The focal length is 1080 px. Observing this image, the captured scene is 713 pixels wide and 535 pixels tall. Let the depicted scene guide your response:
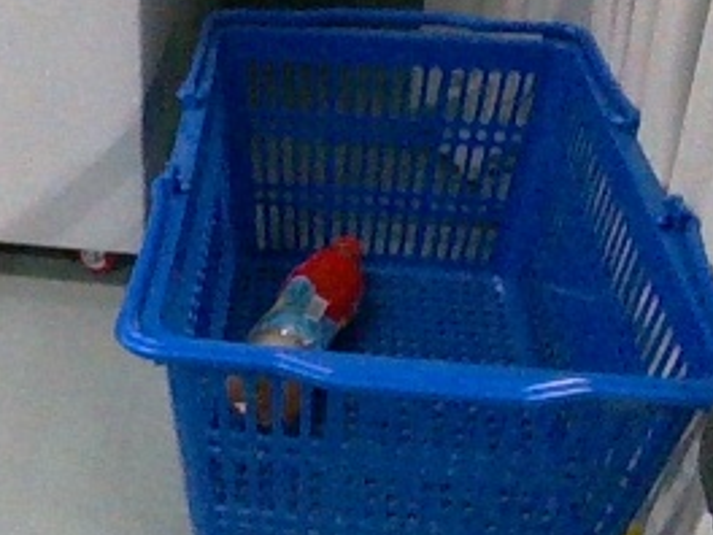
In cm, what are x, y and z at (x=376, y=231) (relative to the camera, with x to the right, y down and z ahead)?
(1.6, -3.4, 100.2)

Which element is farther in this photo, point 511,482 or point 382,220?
point 382,220

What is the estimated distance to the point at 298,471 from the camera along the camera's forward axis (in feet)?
2.179

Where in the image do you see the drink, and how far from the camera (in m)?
(309,306), 0.887 m

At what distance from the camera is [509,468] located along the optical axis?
2.164 ft

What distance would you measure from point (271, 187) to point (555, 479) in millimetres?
414

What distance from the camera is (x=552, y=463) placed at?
653 mm

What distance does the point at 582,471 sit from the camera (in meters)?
0.653

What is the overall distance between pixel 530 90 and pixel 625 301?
10.03 inches

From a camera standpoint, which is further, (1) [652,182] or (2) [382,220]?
(2) [382,220]

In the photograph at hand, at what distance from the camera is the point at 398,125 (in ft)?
3.116

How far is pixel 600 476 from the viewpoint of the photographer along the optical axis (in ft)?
2.137

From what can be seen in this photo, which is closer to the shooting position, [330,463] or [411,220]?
[330,463]

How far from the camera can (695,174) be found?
0.687 meters

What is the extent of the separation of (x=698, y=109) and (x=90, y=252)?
1.658ft

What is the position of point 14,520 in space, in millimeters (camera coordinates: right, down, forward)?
(-241, 180, 747)

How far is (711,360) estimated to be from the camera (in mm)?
591

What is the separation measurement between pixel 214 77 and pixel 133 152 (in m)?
0.096
